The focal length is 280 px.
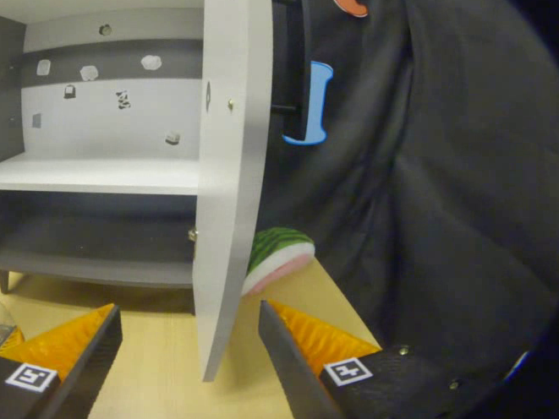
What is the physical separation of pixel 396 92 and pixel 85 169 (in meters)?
0.973

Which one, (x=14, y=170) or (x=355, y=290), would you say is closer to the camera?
(x=14, y=170)

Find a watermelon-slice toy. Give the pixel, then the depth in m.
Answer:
[279,258], 0.603 m

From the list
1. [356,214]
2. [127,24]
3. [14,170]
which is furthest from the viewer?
[356,214]

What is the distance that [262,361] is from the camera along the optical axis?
19.48 inches

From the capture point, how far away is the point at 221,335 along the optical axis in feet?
0.762

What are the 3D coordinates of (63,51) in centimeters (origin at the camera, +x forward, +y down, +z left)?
(37.9, -44.6, 47.3)

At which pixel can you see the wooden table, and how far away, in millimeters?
(159,393), 357 millimeters

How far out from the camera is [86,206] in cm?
59.5

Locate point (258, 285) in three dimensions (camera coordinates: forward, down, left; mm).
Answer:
(643, 210, 43)

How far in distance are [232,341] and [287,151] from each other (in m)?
0.584

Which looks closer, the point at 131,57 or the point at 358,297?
the point at 131,57

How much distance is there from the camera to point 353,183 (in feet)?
2.971

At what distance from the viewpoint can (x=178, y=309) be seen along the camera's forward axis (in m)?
0.582

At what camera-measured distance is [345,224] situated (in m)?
0.978

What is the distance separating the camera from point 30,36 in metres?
0.312

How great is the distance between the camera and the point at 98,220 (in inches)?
23.53

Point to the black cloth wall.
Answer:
(446,165)

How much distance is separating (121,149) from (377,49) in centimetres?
89.3

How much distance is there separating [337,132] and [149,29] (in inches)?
24.43
